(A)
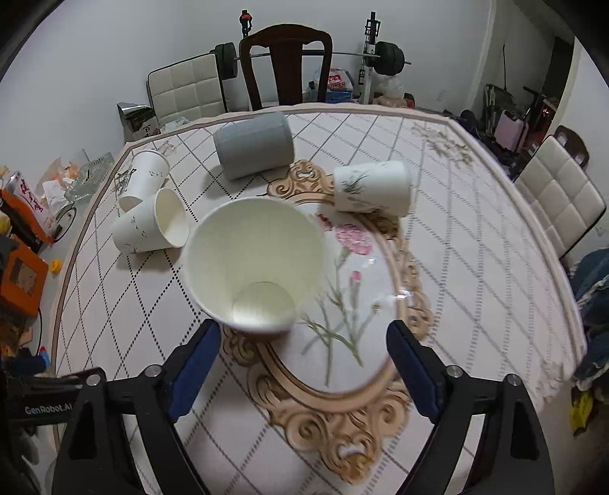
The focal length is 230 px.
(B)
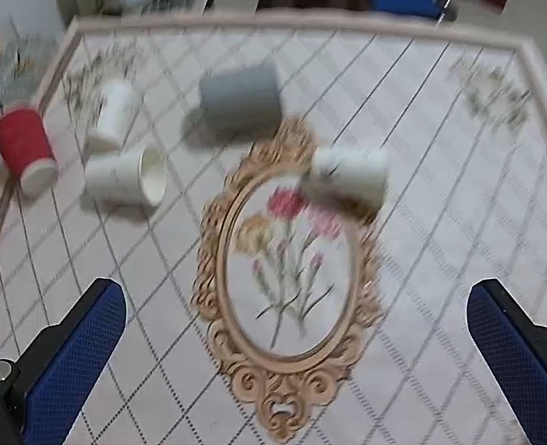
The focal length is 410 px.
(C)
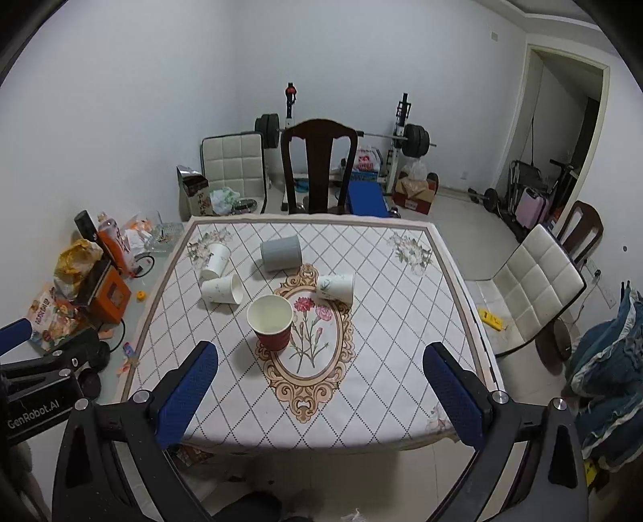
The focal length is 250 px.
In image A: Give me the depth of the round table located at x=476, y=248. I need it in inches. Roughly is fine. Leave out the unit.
10
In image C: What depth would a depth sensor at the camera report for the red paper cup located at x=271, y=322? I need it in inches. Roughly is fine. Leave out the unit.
18
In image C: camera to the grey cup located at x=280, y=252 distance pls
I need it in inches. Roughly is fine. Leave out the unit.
24
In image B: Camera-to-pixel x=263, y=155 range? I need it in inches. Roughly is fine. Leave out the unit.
21
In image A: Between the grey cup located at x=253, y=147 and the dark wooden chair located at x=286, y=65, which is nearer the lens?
grey cup
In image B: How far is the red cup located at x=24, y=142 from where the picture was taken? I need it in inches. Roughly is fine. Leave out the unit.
18
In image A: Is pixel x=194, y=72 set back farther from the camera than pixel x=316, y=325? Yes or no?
Yes.
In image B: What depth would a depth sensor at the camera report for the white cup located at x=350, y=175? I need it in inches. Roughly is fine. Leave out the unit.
18
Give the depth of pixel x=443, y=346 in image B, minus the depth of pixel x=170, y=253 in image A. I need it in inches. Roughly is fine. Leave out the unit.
6
